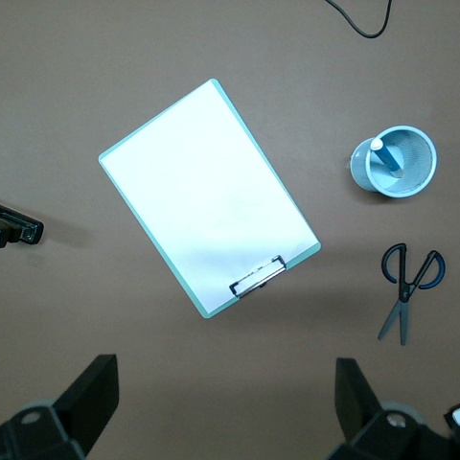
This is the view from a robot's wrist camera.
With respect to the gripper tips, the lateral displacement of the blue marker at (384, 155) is eighteen centimetres to the right.
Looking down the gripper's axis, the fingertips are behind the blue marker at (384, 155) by thirty-three centimetres.
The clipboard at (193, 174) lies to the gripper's left.
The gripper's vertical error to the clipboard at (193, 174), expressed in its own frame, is ten centimetres up.
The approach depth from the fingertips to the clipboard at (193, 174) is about forty-three centimetres.
